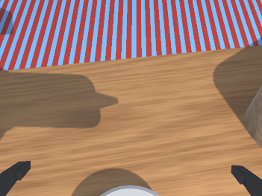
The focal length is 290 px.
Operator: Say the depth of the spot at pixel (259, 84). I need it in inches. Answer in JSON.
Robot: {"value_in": 14.2}
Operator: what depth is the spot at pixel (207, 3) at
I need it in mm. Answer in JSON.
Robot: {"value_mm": 450}
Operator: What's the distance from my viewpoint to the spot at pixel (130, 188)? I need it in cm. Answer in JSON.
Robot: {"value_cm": 25.6}
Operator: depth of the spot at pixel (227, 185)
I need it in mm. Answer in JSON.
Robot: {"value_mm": 290}
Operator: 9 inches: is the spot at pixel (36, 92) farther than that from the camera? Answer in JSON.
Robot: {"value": true}
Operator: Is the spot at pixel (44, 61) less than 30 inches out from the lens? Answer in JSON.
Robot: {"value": true}
